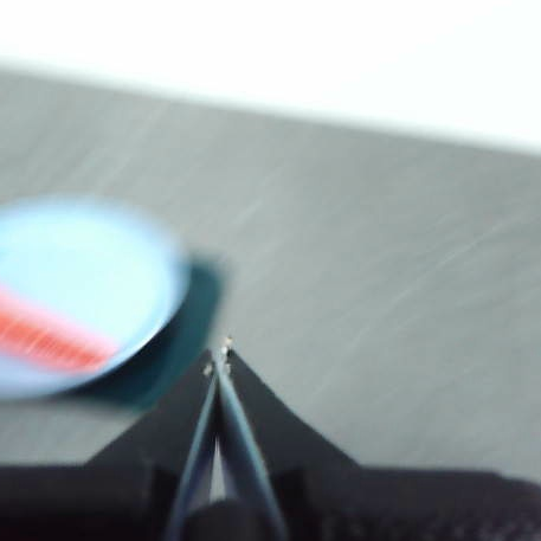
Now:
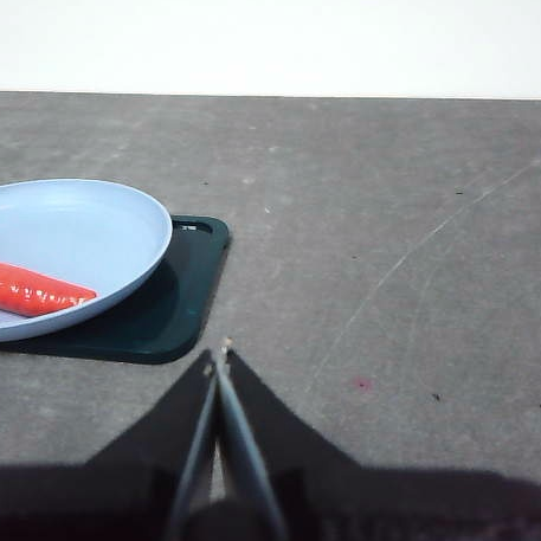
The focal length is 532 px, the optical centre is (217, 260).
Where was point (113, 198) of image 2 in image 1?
[122, 235]
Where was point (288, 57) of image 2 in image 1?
[293, 68]
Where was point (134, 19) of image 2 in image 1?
[143, 15]
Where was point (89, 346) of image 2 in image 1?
[102, 398]
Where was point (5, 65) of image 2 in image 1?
[8, 45]
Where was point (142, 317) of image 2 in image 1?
[149, 369]
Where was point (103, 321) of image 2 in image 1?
[114, 371]
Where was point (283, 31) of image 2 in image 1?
[291, 43]
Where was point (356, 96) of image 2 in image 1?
[355, 112]
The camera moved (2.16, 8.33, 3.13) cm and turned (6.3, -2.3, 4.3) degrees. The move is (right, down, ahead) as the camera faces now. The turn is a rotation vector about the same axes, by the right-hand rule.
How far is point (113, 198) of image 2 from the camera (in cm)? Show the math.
In image 1: (122, 235)
Lens distortion: small
Corrected for the turn = (122, 235) rotated by (-6.3, 2.3, -4.3) degrees = (144, 300)
Shift in y = 300 - 198 = 102 px
Pixels from centre = 300 - 260 = 40 px
Depth = (focal length * move down - pixels from centre * move ahead) / shift = (532 * 8.33 - 40 * 3.13) / 102 = (4431.56 - 125.2) / 102 = 4306.36 / 102 = 42.2 cm
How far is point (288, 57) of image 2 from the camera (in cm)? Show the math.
In image 1: (293, 68)
Lens distortion: small
Corrected for the turn = (293, 68) rotated by (-6.3, 2.3, -4.3) degrees = (300, 125)
Shift in y = 125 - 57 = 68 px
Pixels from centre = 125 - 260 = -135 px
Depth = (focal length * move down - pixels from centre * move ahead) / shift = (532 * 8.33 - (-135) * 3.13) / 68 = (4431.56 - (-422.55)) / 68 = 4854.11 / 68 = 71.4 cm
